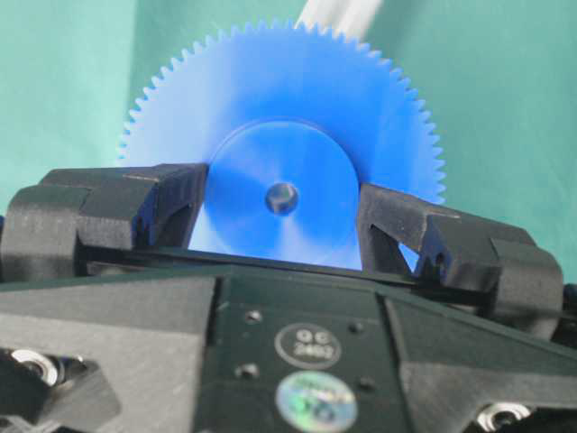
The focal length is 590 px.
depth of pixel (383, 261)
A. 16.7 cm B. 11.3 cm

A. 16.7 cm

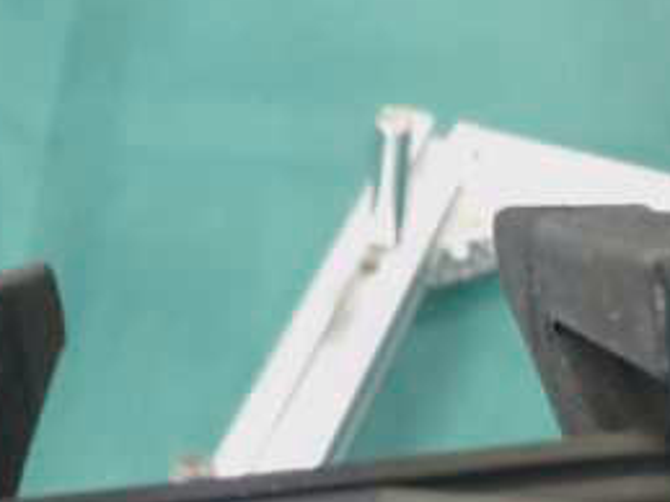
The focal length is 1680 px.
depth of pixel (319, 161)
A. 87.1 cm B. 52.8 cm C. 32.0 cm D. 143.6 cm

B. 52.8 cm

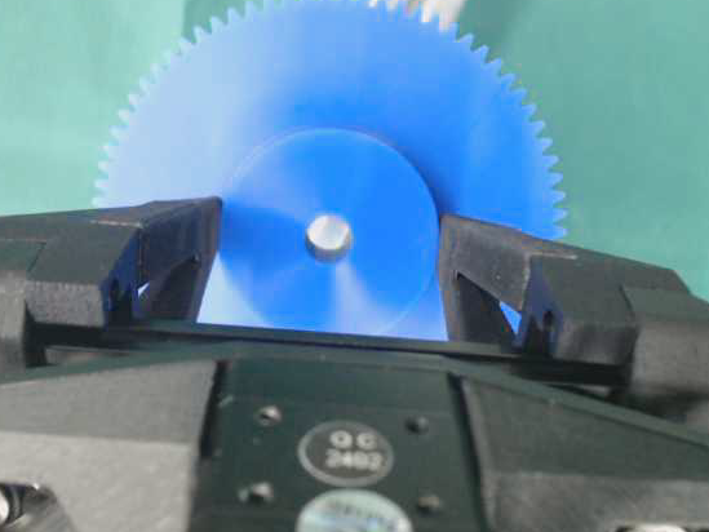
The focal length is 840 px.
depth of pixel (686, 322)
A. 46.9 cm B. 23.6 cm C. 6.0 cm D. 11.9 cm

D. 11.9 cm

